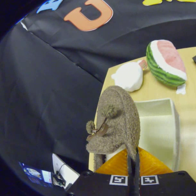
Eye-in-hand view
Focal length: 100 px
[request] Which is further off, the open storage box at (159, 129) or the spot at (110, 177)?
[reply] The open storage box at (159, 129)
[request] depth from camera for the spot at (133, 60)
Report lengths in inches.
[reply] Approximately 25.1 in
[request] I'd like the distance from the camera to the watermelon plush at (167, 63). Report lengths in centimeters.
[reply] Approximately 28.6 cm
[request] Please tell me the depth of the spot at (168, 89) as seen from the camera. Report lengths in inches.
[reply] Approximately 14.0 in
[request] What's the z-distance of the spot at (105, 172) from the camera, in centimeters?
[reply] Approximately 7.5 cm
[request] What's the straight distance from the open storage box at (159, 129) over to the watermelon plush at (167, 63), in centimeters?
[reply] Approximately 27.9 cm
